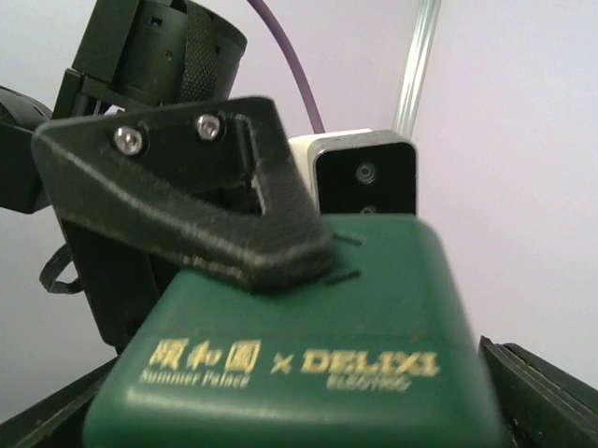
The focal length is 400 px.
Question: Would you say the spot at (292,180) or the spot at (405,168) is farther from the camera?
Answer: the spot at (405,168)

Question: what is distance of the spot at (230,134) to the camera
Report lengths in centimeters. No need to be exact.
Answer: 12 cm

Question: Depth estimate for the spot at (159,296), please. Report lengths in centimeters. No need to be exact.
Answer: 13 cm

Question: How far away from the viewer does the spot at (510,315) sit (centimeters)? No need to be exact.
Answer: 59 cm

Question: What's the distance from my viewpoint to the spot at (415,103) (centimeters)? No need to be exact.
Answer: 76 cm

Question: Guess how far the spot at (465,71) is from the lens. Report lengths in centimeters. No need to be exact.
Answer: 68 cm

